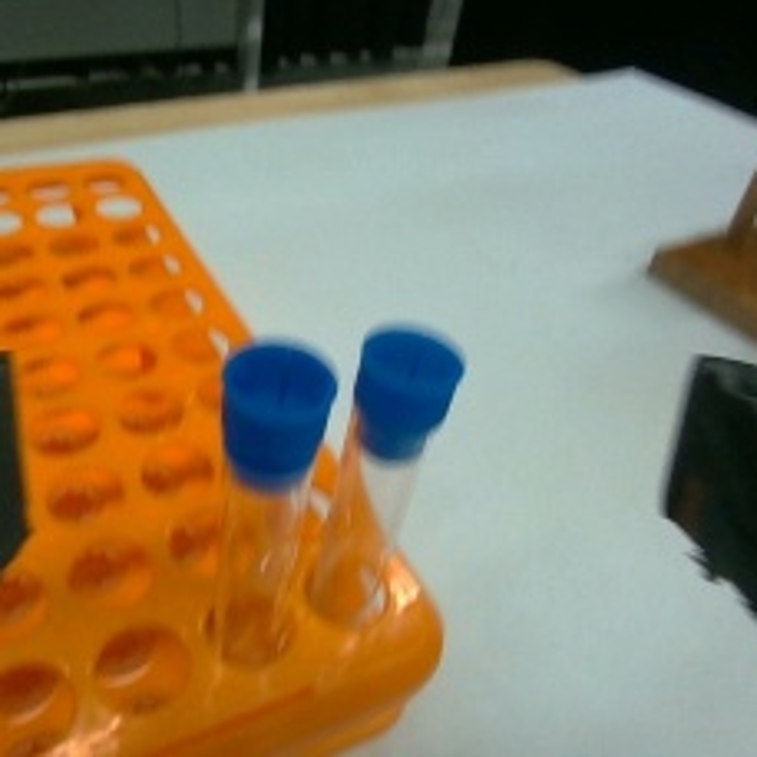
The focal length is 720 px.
- the blue-capped tube at (279, 381) depth: 10 centimetres.
- depth of the blue cap at (411, 361): 12 centimetres.
- the blue cap at (411, 361) longest visible dimension: 2 centimetres.
